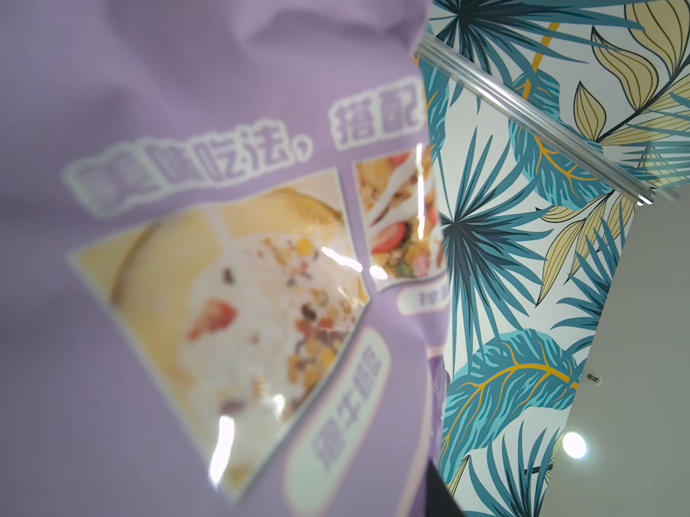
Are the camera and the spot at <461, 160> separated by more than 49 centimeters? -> yes
